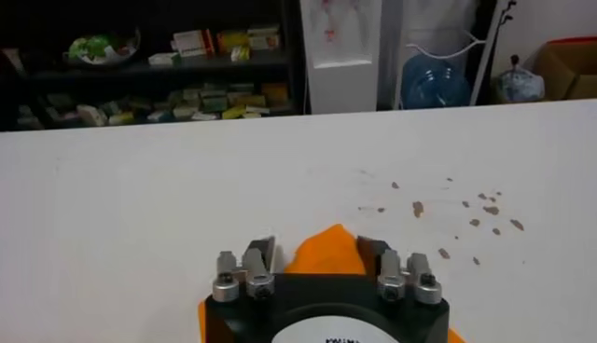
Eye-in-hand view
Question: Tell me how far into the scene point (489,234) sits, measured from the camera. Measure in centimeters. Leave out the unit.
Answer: 22.0

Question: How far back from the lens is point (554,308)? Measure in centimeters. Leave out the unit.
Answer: 17.9

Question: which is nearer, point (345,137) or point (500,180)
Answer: point (500,180)

